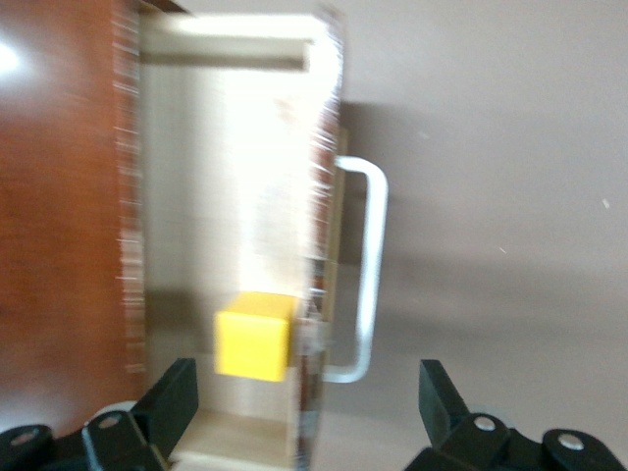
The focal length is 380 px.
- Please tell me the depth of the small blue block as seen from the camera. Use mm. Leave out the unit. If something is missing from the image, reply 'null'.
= null
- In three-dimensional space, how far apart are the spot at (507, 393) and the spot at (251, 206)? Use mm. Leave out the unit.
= 341
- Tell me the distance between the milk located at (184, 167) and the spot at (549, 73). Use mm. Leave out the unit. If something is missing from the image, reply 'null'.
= null
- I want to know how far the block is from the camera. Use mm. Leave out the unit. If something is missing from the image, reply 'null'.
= 271
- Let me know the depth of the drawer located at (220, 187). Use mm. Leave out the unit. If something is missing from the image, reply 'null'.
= 297
